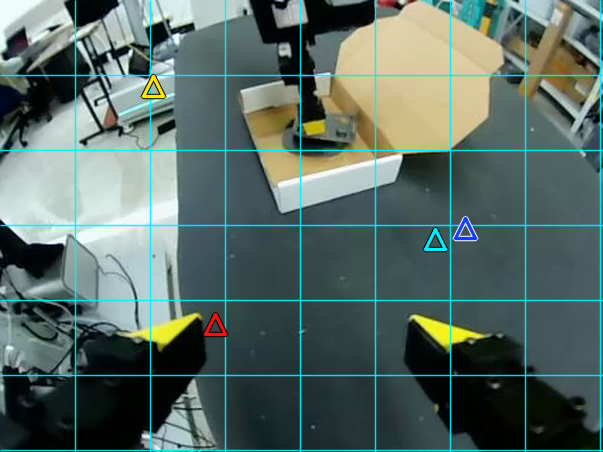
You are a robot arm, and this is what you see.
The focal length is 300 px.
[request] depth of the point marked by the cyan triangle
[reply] The z-distance from the camera to the point marked by the cyan triangle is 29.4cm.
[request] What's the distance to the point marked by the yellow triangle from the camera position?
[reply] The depth at the point marked by the yellow triangle is 144.8cm.
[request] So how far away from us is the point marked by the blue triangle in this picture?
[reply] From the viewpoint of this photo, the point marked by the blue triangle is 30.0cm away.
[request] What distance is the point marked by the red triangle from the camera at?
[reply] The depth at the point marked by the red triangle is 25.4cm.
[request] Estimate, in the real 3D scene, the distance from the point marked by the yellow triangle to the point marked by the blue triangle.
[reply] The point marked by the yellow triangle and the point marked by the blue triangle are 176.3cm apart.
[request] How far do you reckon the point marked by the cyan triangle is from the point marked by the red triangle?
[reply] Going straight from the point marked by the cyan triangle to the point marked by the red triangle covers 23.7cm.
